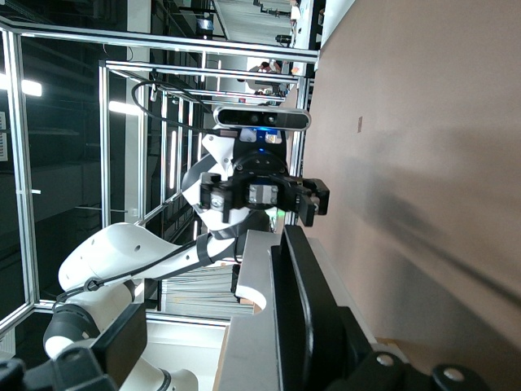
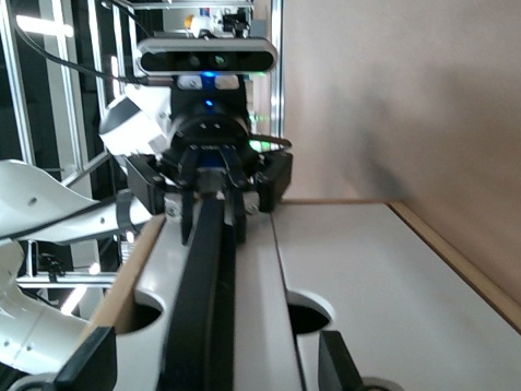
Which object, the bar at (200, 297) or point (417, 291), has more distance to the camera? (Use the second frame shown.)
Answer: Point (417, 291).
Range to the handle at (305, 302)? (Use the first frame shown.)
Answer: 14.1cm.
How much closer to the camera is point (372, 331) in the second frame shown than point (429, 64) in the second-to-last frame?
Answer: 17.1cm.
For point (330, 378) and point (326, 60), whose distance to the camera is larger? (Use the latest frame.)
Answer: Point (326, 60).
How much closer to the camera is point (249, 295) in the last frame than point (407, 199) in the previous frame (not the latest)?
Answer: 17.5cm.
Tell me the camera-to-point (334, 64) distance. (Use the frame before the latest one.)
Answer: 86.0cm.
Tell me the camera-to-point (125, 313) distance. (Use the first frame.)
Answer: 13.4cm.
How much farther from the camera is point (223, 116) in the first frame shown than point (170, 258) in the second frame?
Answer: 12.4cm.
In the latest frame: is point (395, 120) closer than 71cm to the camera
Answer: Yes.
